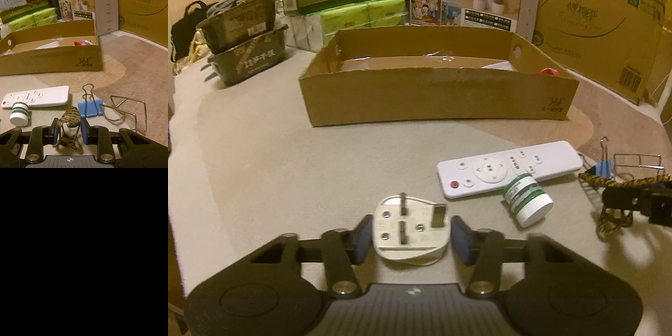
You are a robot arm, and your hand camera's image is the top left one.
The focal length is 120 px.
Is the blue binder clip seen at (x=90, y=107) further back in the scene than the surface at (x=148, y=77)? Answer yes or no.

no

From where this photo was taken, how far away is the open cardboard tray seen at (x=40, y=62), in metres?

0.27 metres.

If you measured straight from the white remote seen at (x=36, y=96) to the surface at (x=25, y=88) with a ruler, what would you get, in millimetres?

That's roughly 65 millimetres.

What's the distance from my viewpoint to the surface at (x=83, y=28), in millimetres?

It's about 416 millimetres away.

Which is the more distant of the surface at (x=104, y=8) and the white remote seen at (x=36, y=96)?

Farther: the surface at (x=104, y=8)

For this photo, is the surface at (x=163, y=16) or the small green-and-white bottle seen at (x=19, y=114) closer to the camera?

The small green-and-white bottle seen at (x=19, y=114), by the look of it.

